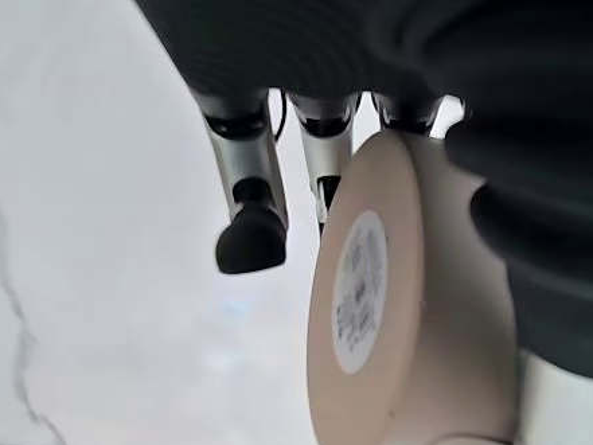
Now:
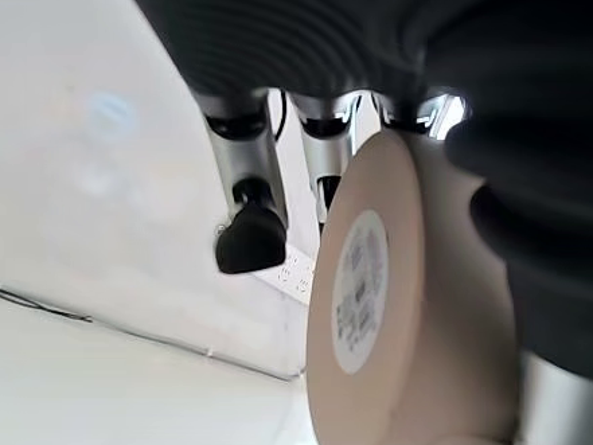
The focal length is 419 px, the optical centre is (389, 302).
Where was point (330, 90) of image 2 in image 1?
on the gripper
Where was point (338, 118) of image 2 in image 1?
on the gripper
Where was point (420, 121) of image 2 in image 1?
on the gripper
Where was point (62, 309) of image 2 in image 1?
out of view
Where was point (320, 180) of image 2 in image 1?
on the gripper
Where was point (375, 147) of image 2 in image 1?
on the gripper
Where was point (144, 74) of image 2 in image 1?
[277, 281]
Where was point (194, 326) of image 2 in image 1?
out of view
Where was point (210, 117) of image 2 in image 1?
on the gripper
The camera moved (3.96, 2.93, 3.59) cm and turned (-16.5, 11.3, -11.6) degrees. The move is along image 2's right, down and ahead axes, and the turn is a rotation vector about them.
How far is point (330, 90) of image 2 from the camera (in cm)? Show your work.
Same point in image 1: it moves with the camera, so can't triangulate
Depth by eye ≈ 9.2 cm
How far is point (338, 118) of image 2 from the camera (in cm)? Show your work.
Same point in image 1: it moves with the camera, so can't triangulate
Depth by eye ≈ 12.4 cm
